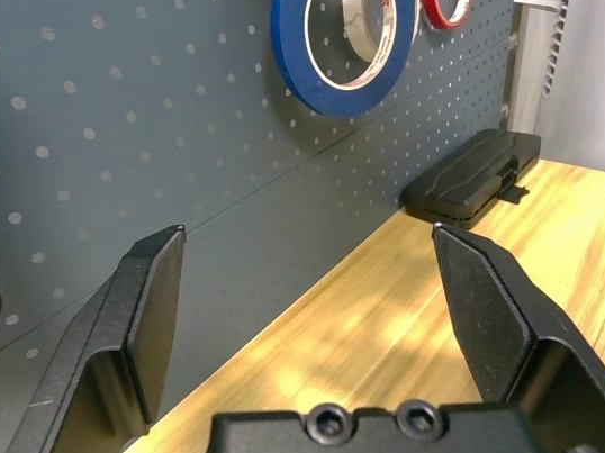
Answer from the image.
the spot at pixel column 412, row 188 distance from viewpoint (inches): 21
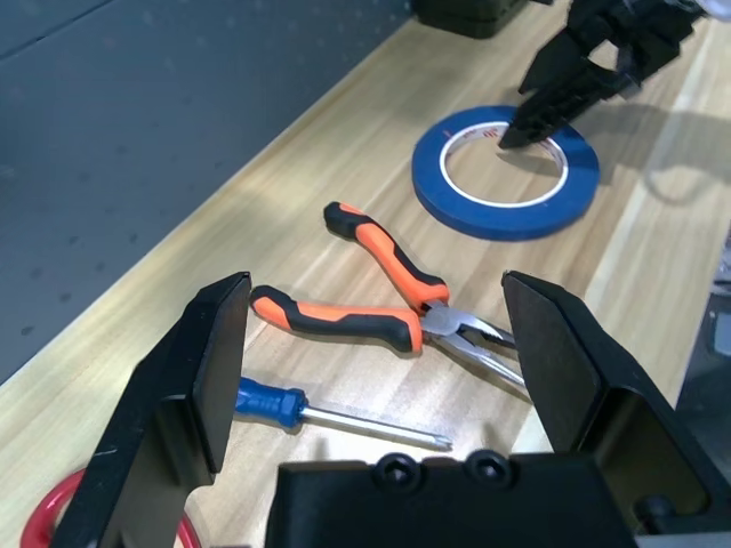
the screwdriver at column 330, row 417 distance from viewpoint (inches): 9
